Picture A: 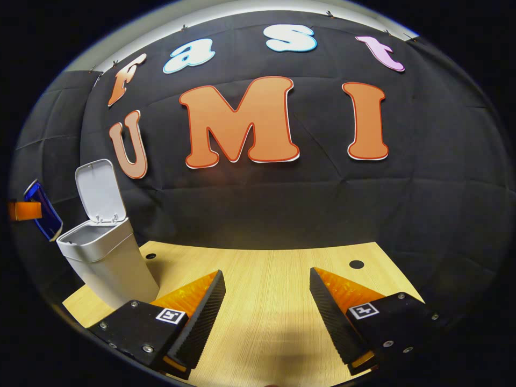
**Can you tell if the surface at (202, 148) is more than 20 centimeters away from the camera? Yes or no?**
yes

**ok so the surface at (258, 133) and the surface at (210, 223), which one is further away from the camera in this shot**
surface at (210, 223)

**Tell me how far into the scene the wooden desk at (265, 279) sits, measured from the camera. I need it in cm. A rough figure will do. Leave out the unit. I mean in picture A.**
47

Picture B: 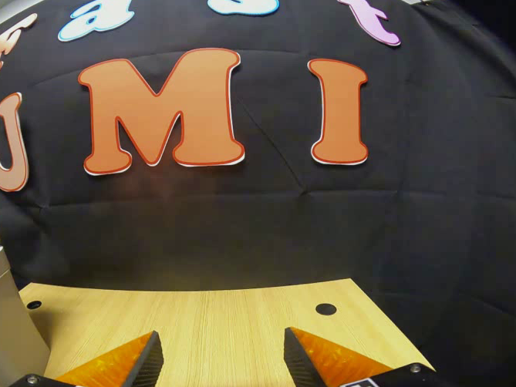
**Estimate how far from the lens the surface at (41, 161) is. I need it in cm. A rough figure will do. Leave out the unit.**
44

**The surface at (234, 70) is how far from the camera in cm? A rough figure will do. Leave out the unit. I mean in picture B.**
49

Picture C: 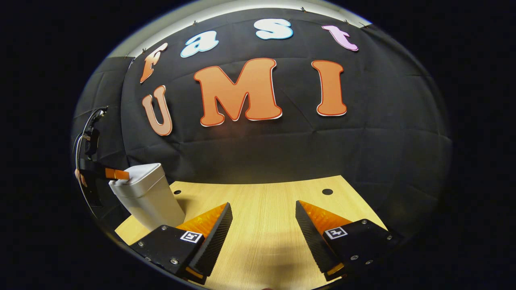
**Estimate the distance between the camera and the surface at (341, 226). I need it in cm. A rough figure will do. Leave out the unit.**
7

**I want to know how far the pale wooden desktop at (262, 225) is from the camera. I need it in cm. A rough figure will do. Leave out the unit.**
39

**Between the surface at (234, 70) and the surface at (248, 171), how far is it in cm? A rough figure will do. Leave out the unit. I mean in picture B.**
27

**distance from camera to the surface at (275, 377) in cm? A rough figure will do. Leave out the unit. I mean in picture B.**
32

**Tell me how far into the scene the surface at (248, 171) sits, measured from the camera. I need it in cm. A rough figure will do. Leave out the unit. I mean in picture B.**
55

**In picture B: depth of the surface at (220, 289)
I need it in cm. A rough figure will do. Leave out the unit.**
62

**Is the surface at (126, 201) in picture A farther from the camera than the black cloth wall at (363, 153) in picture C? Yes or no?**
yes

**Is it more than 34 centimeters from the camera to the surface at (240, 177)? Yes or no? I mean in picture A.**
yes

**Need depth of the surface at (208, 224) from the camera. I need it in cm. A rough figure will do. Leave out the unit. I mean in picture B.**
56

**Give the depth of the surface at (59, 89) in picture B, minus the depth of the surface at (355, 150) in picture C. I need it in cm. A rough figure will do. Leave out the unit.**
-13

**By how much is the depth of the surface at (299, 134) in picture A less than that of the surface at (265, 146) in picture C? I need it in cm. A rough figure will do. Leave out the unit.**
11

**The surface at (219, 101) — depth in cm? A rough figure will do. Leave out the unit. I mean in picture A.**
46

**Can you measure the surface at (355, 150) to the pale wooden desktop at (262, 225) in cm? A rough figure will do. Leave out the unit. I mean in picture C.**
62

